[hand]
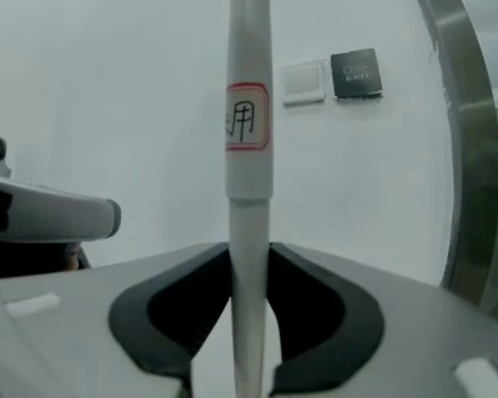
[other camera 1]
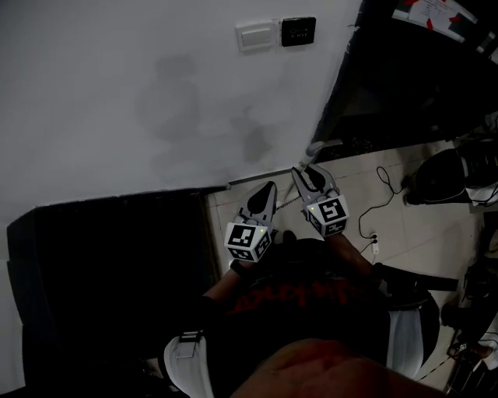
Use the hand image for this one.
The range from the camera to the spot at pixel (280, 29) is 13.2 in.
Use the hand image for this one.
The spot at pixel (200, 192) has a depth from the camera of 20.0 in.
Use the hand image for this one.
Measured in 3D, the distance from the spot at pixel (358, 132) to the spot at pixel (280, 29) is 11.4 in.
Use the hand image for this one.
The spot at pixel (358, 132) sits 12.6 in from the camera.
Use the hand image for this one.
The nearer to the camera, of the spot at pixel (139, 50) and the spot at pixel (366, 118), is the spot at pixel (366, 118).
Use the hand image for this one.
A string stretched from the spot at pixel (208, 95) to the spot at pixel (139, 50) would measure 15.6 in.
